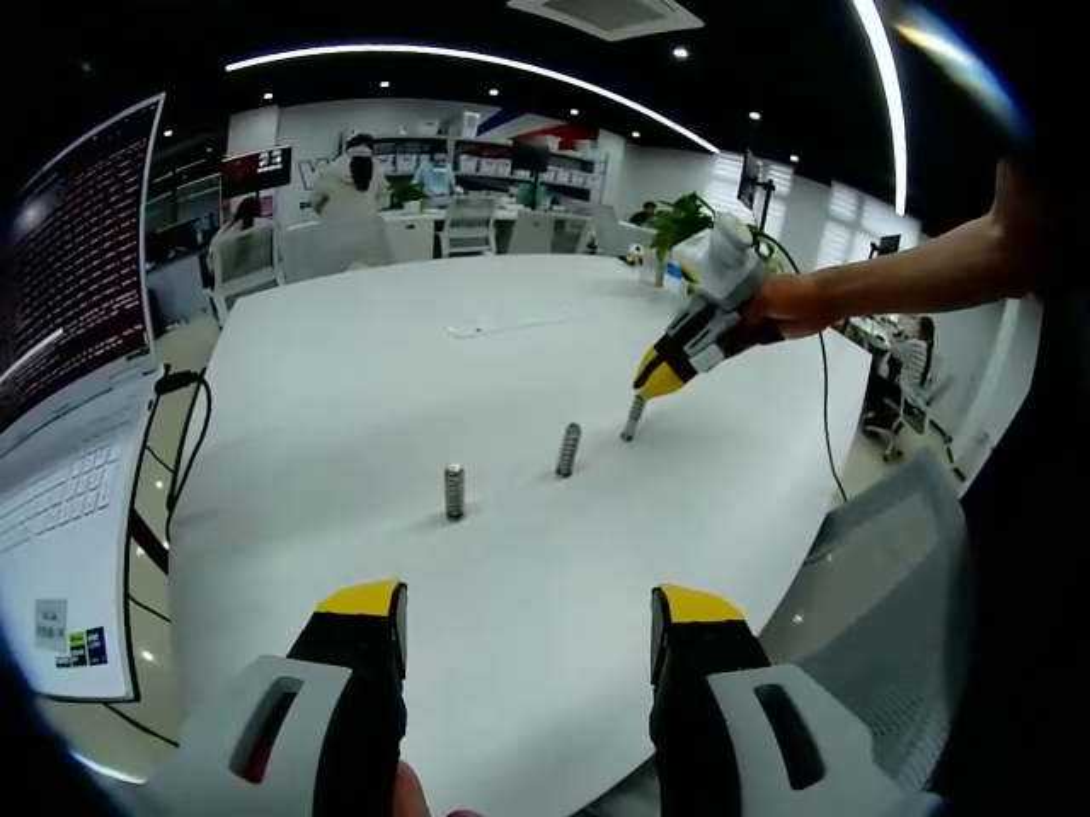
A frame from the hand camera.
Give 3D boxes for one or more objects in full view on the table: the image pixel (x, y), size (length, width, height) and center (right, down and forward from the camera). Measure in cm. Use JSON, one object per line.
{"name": "metal spring", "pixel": [453, 474], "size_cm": [1.3, 0.9, 5.7], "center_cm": [-7.2, 7.1, 27.4]}

